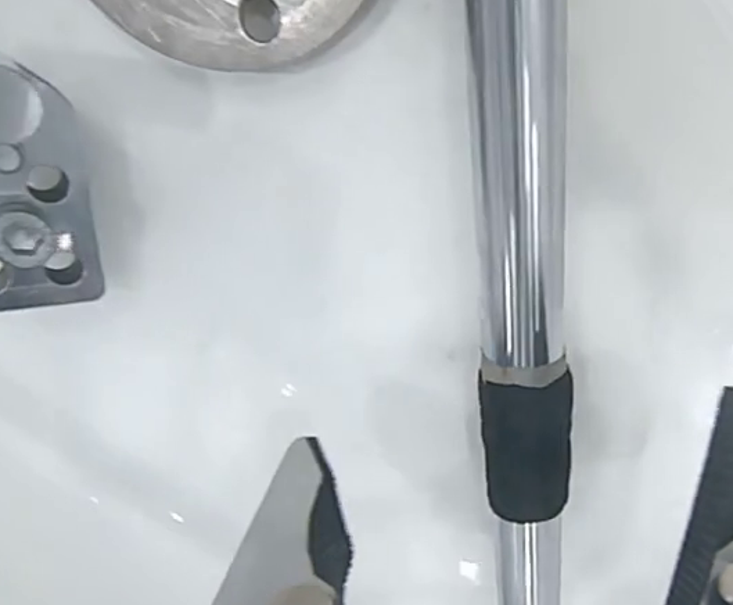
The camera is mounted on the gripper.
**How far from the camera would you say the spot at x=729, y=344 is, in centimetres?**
13.2 cm

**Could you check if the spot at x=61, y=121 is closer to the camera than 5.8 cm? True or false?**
false

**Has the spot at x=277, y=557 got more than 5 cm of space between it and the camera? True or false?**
true

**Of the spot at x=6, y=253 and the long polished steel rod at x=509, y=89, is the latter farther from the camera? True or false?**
false

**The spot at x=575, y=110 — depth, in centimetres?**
12.3 cm

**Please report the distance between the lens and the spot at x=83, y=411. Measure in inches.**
6.8 in

